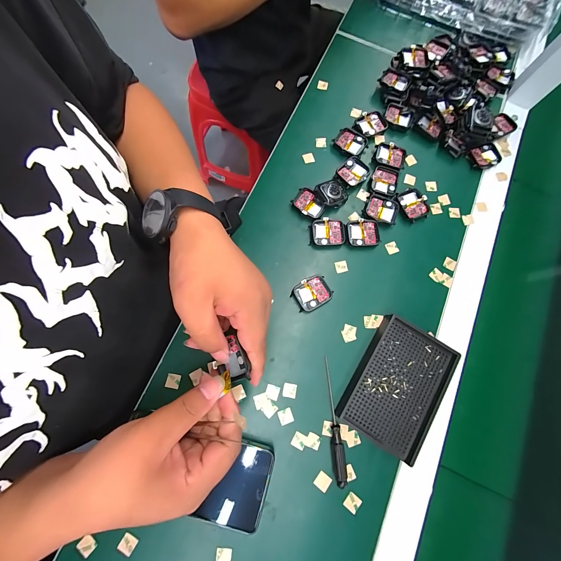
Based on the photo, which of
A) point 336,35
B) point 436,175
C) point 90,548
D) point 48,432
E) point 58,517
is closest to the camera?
point 58,517

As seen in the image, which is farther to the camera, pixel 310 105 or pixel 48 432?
pixel 310 105

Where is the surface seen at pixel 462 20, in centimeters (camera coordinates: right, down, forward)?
(30.3, -43.2, 42.7)

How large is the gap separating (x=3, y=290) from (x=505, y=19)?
2.374 feet

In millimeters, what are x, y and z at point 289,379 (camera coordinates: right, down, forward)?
(11, 117, 306)

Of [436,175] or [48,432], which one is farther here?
[436,175]

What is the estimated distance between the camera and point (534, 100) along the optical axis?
1.310 ft

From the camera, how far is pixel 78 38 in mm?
198

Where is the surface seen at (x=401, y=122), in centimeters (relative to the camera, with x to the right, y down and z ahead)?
(18.6, -24.3, 39.5)

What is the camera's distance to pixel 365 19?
0.467m

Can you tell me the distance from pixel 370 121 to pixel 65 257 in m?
0.420

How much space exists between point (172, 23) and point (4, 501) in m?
0.659

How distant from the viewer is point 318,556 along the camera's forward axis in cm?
26.9

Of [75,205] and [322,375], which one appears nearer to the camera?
[75,205]

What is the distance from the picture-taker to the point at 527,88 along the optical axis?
15.46 inches

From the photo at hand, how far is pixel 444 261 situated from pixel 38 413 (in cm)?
45.6

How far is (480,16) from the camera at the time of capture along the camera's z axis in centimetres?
42.1

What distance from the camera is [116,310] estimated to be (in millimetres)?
247

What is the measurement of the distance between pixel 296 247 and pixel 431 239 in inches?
7.46

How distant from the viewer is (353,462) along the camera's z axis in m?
0.289

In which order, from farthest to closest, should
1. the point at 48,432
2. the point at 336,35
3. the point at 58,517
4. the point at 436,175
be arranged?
1. the point at 336,35
2. the point at 436,175
3. the point at 48,432
4. the point at 58,517

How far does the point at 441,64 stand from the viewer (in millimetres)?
402

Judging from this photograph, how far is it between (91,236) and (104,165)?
0.203 feet
